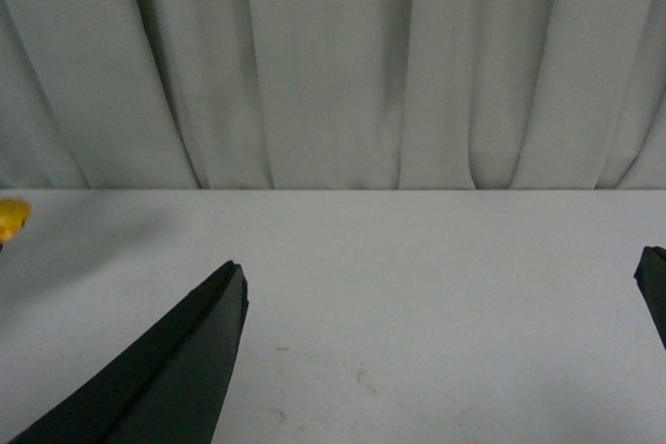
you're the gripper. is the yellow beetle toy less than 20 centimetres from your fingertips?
No.

